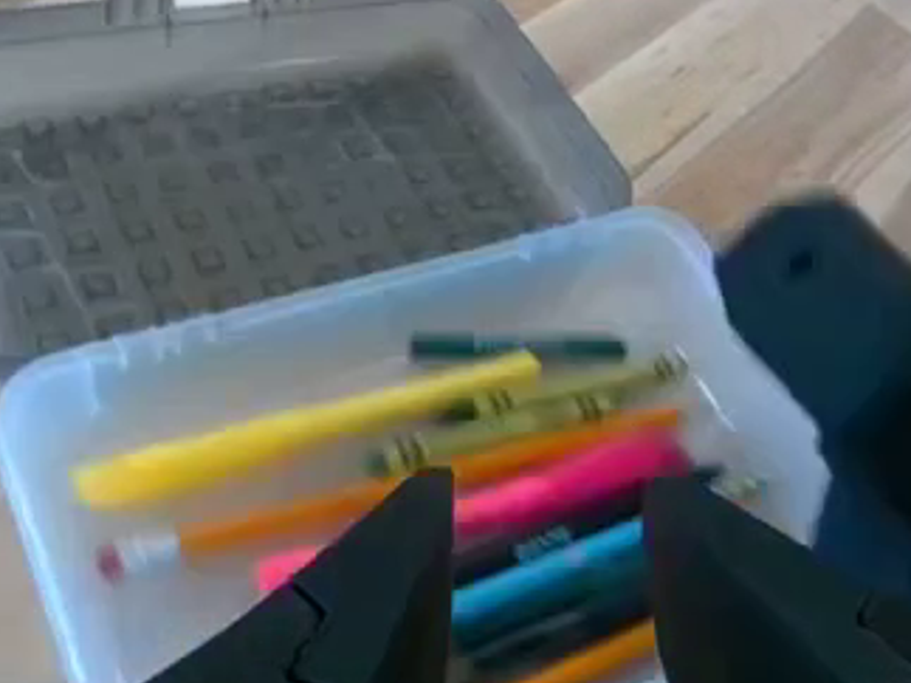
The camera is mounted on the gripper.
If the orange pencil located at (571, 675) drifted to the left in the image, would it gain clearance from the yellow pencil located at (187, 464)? no
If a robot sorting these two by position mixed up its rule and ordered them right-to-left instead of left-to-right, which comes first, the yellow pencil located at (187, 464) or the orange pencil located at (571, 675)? the orange pencil
